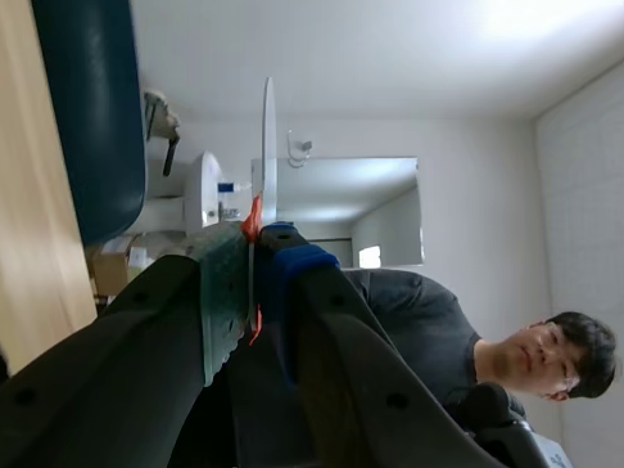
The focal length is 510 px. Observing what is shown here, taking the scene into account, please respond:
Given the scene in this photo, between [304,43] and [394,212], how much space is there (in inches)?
52.00

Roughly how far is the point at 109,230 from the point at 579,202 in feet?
7.319

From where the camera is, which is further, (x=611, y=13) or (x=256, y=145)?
(x=256, y=145)

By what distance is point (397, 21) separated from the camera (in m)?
1.705

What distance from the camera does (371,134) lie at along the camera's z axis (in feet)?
8.631

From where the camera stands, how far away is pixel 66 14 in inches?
20.79

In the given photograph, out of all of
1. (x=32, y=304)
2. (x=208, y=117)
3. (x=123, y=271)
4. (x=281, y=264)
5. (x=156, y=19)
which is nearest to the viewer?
(x=281, y=264)

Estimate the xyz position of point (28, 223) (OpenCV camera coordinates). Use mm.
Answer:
(-271, -10, 473)

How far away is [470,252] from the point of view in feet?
8.473

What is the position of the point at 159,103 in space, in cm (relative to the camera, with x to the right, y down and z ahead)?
(-61.7, -52.9, 201.6)

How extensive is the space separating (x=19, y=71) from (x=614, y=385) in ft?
7.933

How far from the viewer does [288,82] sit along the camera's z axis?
218.3cm

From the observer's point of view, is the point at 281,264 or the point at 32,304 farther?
the point at 32,304

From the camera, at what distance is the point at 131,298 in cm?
8.5

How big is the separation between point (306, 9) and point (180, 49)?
1.722 ft

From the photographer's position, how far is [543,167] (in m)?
2.562

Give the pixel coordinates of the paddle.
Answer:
[266, 135]

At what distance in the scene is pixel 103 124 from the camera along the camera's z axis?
59.8 cm
